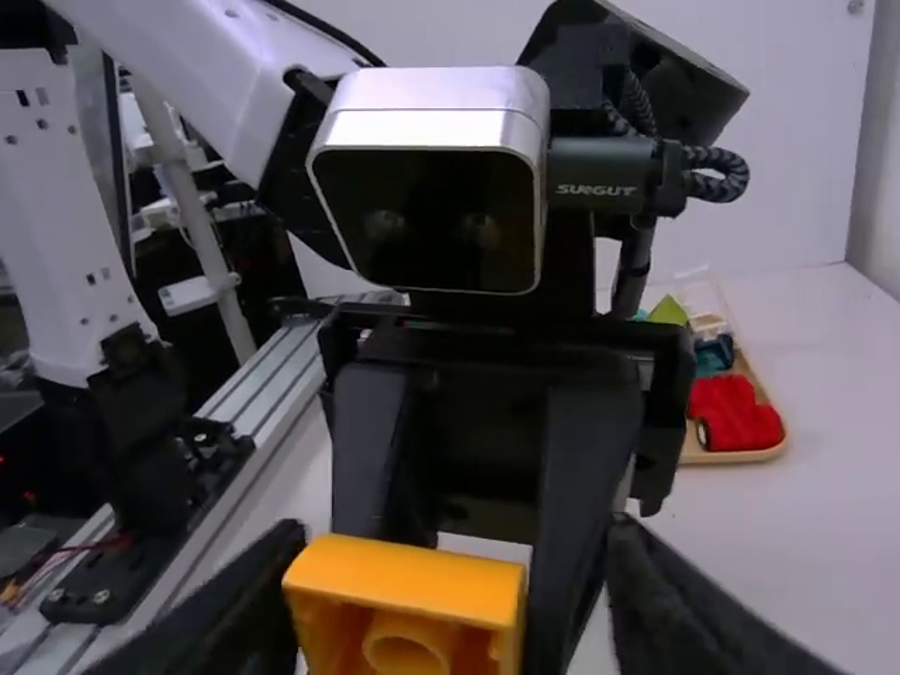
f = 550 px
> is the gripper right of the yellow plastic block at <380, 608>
Yes
